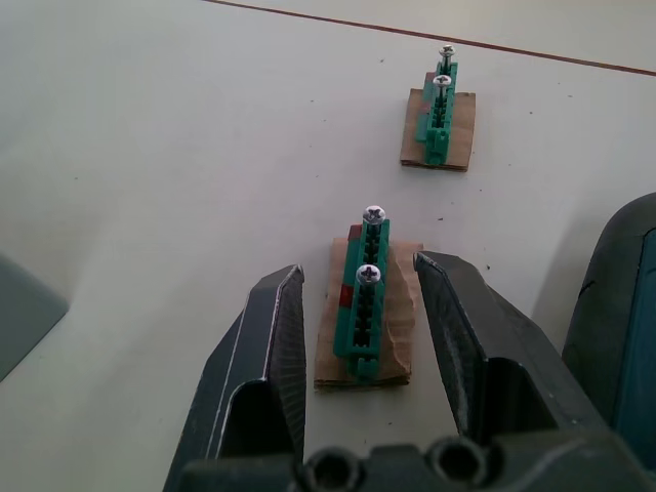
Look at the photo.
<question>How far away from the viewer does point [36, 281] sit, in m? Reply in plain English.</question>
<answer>Point [36, 281] appears at a camera distance of 0.122 m.</answer>
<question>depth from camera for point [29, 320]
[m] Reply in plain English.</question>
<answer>Point [29, 320] sits 0.122 m from the camera.</answer>
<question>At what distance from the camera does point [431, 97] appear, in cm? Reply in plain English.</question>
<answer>Point [431, 97] is at a depth of 14.8 cm.</answer>
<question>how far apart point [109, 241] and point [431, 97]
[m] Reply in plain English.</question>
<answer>Taking depth into account, point [109, 241] and point [431, 97] are 0.127 m apart.</answer>
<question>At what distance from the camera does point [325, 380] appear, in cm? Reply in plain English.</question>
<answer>In camera coordinates, point [325, 380] has a depth of 10.4 cm.</answer>
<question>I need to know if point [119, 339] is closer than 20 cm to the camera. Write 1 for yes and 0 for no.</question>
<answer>1</answer>
